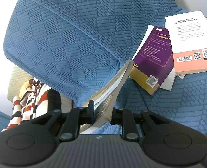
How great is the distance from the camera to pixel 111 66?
0.46m

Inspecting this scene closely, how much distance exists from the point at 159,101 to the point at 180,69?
3.76 inches

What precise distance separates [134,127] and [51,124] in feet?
0.18

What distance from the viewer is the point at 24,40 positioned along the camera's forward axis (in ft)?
1.18

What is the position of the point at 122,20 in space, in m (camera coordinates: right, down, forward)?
(0.066, -0.211, 0.333)

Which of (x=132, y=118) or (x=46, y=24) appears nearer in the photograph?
(x=132, y=118)

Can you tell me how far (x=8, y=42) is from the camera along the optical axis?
34.9 cm

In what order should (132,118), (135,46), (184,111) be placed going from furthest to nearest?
1. (135,46)
2. (184,111)
3. (132,118)

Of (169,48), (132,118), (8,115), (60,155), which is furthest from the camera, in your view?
(8,115)

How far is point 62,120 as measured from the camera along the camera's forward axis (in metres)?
0.08

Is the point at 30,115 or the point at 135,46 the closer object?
the point at 135,46

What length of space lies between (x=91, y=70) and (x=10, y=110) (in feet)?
9.20

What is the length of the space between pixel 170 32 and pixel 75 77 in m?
0.43

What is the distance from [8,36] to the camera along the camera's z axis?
1.089 feet

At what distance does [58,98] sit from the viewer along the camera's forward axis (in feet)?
1.89

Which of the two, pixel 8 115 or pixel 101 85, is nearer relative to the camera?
pixel 101 85

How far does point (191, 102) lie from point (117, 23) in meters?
0.32

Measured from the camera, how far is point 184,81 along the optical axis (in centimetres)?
22.2

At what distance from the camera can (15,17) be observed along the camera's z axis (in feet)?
0.93

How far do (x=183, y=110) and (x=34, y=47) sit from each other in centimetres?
54.6

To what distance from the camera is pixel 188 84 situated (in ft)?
0.69

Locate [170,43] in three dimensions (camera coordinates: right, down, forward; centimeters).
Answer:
(19.8, -11.6, 27.2)

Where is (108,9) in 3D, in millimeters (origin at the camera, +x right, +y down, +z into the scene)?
(20, -235, 301)
